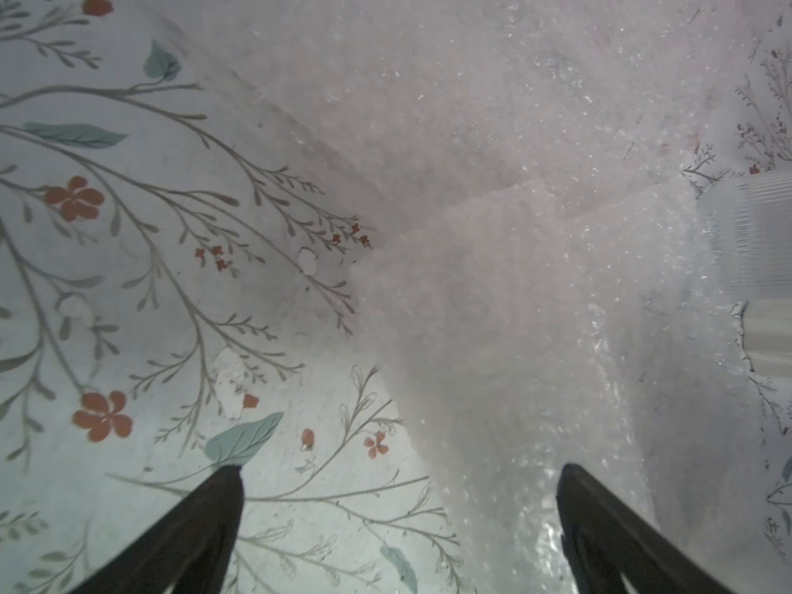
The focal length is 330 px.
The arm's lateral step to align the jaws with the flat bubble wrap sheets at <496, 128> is 44 millimetres to the right.
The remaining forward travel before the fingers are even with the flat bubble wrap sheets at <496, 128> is 129 millimetres.
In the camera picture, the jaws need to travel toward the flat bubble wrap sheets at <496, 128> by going up.
